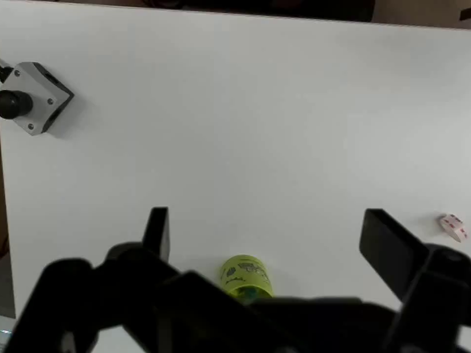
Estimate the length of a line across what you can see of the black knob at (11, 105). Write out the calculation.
True span ≈ 3.8 cm
Opposite edges: (11, 119), (13, 91)
Span in pixels = sqrt((13 - 11)^2 + (119 - 91)^2) = 28 px
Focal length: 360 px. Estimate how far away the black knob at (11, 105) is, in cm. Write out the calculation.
Depth = focal length * true span / span in pixels = 360 * 3.8 / 28 = 48.9 cm
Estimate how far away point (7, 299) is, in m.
1.015
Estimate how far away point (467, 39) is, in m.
0.512
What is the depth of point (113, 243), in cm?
62.5
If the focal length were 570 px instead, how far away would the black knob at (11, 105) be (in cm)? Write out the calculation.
Depth = focal length * true span / span in pixels = 570 * 3.8 / 28 = 77.4 cm
